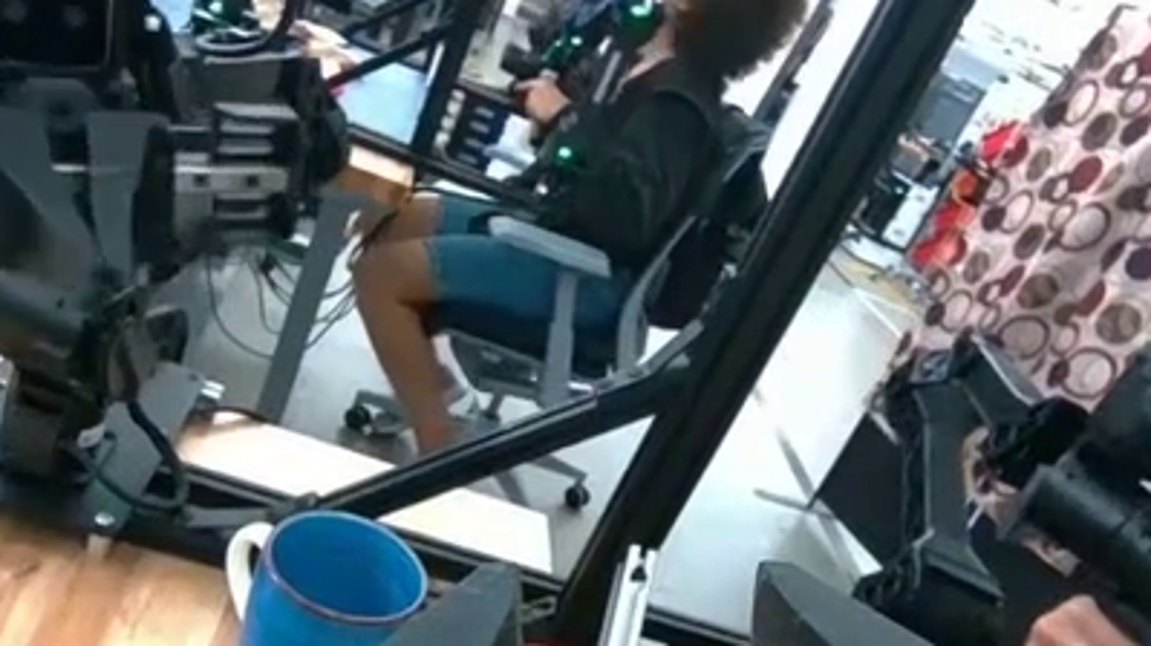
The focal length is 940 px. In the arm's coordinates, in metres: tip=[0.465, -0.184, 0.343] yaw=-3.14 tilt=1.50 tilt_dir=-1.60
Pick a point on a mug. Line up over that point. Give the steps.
Mug: pixel (338, 583)
Where the gripper would land: below the image
Gap right in the image ~ -0.038 m
Gap up in the image ~ 0.337 m
Image right, in the arm's axes = (cos(yaw), sin(yaw)) = (cos(-3.14), sin(-3.14)) = (-1.000, -0.002)
Image up, in the arm's axes = (-sin(yaw), cos(yaw)) = (0.002, -1.000)
Move = gap right * image right + gap up * image up = -0.038 * (-1.000, -0.002) + 0.337 * (0.002, -1.000) = (0.039, -0.337) m
New position = tip + move = (0.465, -0.184) + (0.039, -0.337) = (0.504, -0.521) m
Length of the move = sqrt(0.039**2 + (-0.337)**2) = 0.339 m
Lined up before the move (within 0.02 m)? 0.339 >= 0.02, so no
